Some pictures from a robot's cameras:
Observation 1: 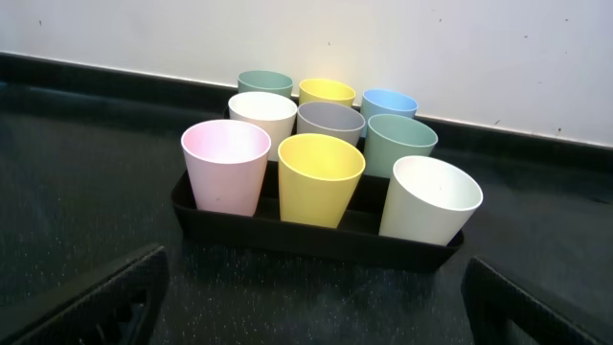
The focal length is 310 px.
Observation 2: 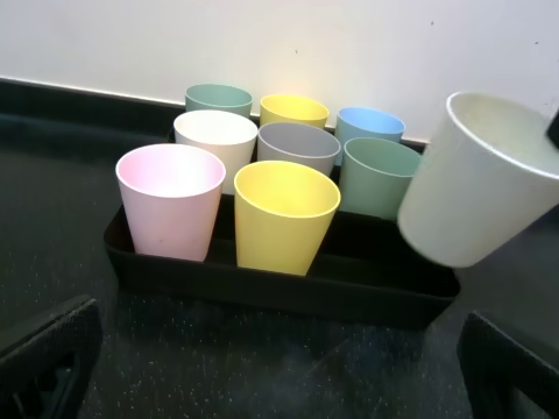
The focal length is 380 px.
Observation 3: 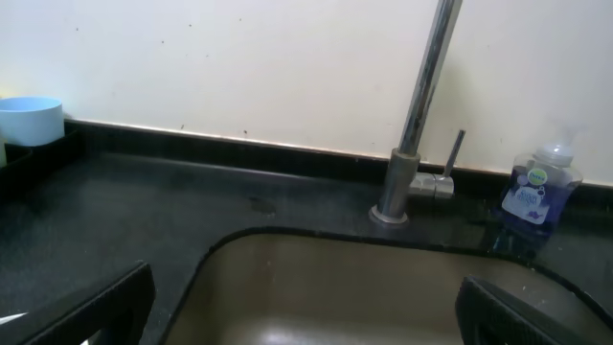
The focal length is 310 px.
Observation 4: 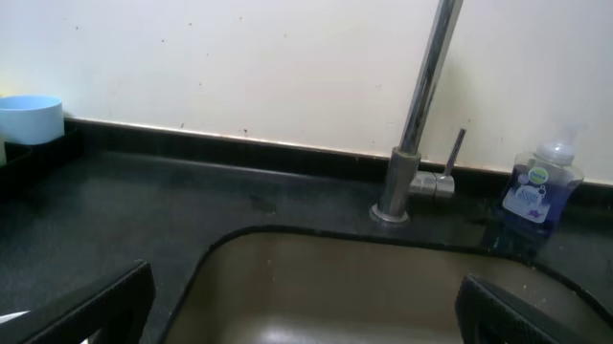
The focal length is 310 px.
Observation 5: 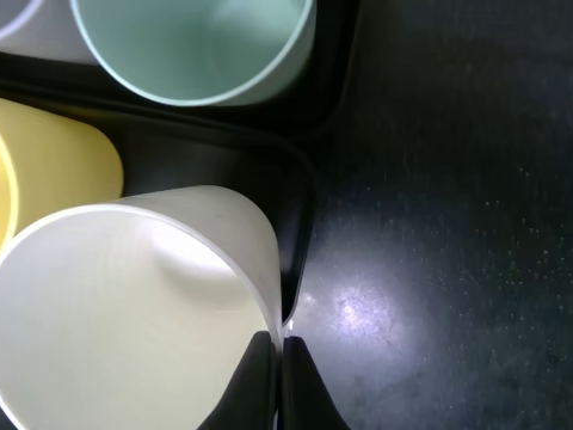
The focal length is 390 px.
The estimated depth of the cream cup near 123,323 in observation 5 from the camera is 141 millimeters.
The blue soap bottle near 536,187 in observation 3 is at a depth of 428 millimeters.
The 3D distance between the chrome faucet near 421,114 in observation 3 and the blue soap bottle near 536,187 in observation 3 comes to 208 millimeters.
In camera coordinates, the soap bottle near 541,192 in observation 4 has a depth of 426 millimeters.
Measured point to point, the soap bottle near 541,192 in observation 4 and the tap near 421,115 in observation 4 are 215 millimeters apart.
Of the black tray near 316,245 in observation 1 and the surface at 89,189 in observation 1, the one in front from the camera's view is the black tray near 316,245 in observation 1.
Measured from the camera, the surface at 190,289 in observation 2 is 274 millimeters away.
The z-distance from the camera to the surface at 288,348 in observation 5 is 89 millimeters.
